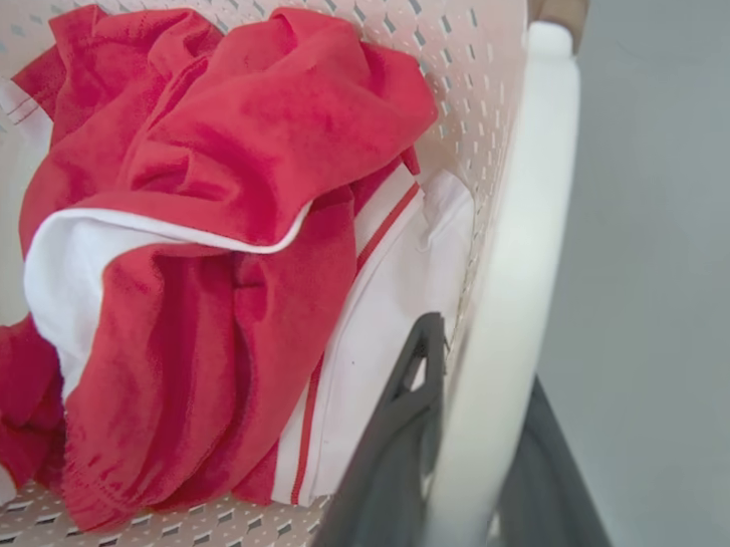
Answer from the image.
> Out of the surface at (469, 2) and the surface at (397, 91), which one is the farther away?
The surface at (397, 91) is the more distant one.
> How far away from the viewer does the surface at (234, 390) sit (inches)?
Estimated at 7 inches.
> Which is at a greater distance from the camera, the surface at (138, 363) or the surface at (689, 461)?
The surface at (689, 461) sits farther back.
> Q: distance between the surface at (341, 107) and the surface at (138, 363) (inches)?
About 4 inches, straight-line.
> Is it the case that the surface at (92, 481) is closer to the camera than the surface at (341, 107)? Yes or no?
No
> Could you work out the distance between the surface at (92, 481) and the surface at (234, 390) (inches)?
My estimate is 2 inches.
